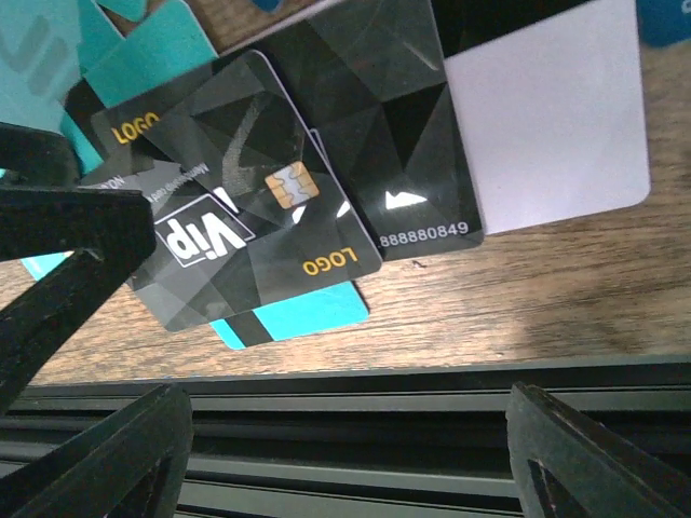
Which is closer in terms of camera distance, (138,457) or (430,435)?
(138,457)

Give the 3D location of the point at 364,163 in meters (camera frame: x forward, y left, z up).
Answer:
(0.090, -0.004, 0.020)

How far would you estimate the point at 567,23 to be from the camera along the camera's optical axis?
0.067 metres

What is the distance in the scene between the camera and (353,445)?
0.159m

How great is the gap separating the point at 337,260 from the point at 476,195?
0.121 ft

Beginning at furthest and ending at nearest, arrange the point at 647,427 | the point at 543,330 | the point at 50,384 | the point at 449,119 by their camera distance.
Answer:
the point at 50,384, the point at 647,427, the point at 543,330, the point at 449,119

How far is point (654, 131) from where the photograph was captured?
0.072m

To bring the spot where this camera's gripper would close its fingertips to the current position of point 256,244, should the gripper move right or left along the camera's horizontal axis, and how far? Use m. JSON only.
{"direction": "left", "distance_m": 0.024}

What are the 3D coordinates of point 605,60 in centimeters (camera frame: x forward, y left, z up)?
(6.8, -4.3, 3.3)

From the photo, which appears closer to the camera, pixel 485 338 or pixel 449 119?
pixel 449 119

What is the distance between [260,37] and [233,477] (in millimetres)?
178

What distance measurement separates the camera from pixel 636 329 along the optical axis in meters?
0.093

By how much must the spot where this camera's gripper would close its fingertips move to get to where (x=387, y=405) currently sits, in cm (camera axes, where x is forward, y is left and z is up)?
(6.0, -1.5, -2.0)

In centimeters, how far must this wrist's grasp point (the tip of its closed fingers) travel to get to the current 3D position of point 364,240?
3.9

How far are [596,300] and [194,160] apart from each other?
9.8 cm

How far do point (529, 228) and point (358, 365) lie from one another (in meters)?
0.063

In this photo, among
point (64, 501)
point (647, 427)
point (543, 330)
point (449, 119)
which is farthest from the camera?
point (647, 427)

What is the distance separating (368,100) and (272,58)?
0.070 feet

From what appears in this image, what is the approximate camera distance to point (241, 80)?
0.088 m

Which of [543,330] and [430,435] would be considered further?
[430,435]

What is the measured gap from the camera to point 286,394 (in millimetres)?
171

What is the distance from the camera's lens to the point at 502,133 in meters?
0.079

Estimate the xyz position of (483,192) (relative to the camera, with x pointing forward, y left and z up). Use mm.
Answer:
(86, -29, 14)

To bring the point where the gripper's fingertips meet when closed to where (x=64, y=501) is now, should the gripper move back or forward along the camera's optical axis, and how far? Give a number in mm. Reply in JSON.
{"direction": "back", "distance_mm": 38}

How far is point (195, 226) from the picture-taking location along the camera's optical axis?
0.113m

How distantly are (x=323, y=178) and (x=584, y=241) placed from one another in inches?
2.23

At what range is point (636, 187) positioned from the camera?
77 mm
